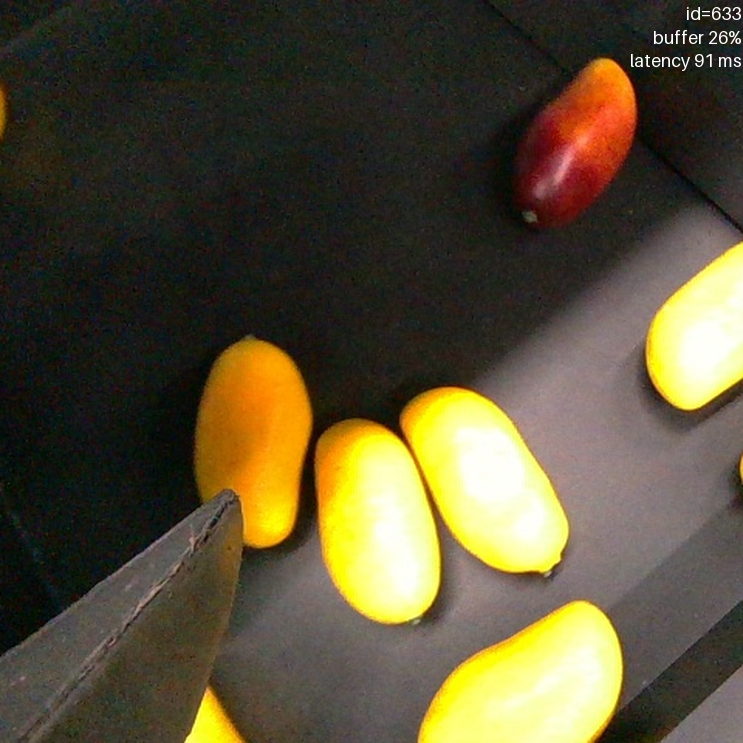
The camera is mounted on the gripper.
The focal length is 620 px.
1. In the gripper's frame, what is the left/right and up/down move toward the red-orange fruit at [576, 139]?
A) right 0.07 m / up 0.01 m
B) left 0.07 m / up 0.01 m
A
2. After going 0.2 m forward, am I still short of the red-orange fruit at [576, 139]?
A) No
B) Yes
B
